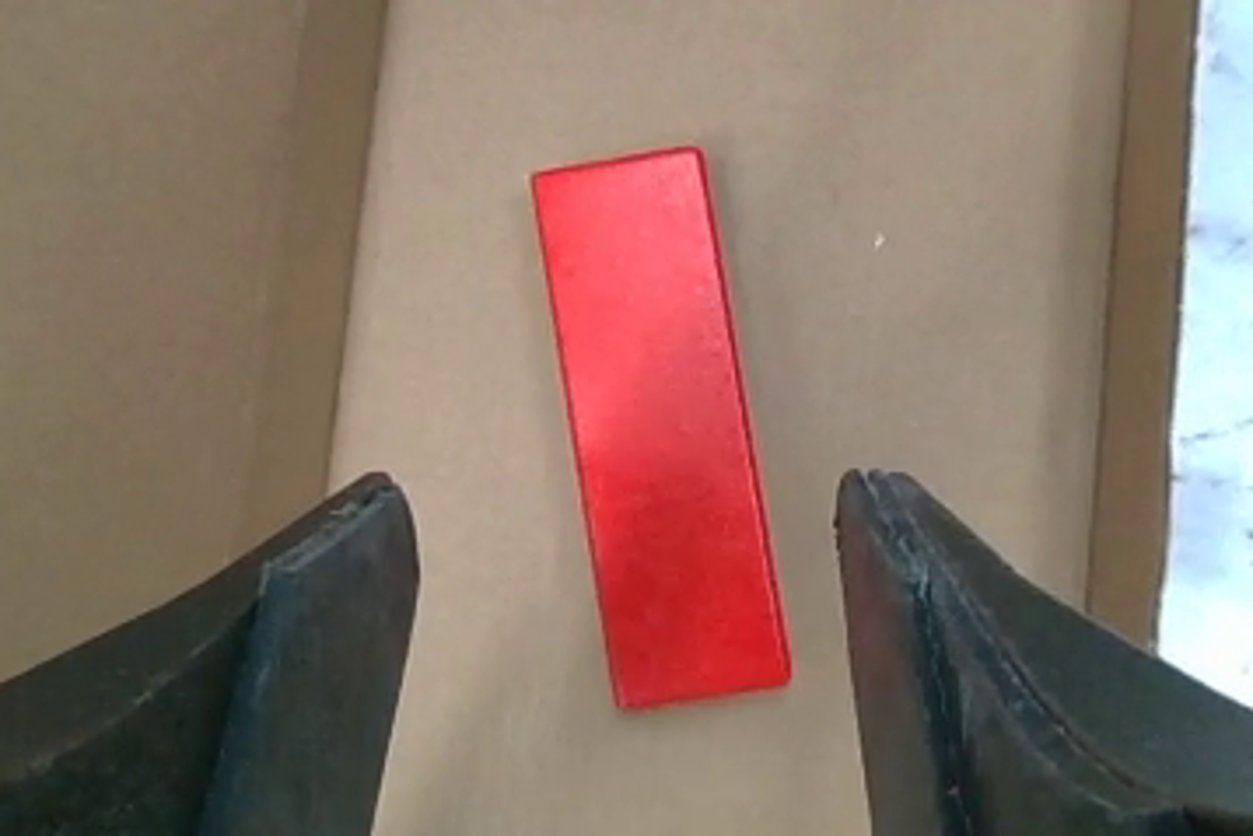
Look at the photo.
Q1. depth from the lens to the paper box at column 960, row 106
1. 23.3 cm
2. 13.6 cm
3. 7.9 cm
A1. 1.

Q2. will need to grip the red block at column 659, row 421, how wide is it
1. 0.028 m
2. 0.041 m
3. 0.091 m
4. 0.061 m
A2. 1.

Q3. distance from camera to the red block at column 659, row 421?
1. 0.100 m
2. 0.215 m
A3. 2.

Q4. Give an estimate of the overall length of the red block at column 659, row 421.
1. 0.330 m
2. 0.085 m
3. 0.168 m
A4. 2.

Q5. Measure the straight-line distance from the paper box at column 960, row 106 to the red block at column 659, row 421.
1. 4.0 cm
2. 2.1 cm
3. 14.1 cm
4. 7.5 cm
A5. 4.

